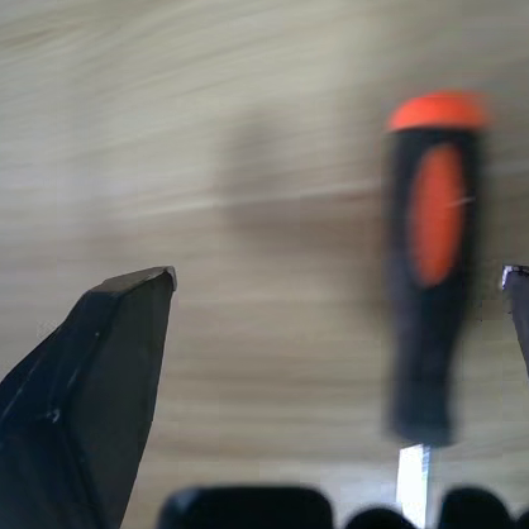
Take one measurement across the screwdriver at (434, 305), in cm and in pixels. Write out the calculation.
Real size ≈ 9.3 cm
Edge pixels: (432, 448), (438, 93)
Size in pixels = √((438 - 432)² + (448 - 93)²) = 355 px
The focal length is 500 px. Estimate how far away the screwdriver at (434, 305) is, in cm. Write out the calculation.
Depth = focal length × real size / size in pixels = 500 × 9.3 / 355 = 13.1 cm
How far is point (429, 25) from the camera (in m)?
0.15
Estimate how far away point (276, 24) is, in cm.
16.4
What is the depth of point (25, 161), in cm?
19.1
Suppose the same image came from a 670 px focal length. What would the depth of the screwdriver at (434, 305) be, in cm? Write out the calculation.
Depth = focal length × real size / size in pixels = 670 × 9.3 / 355 = 17.6 cm
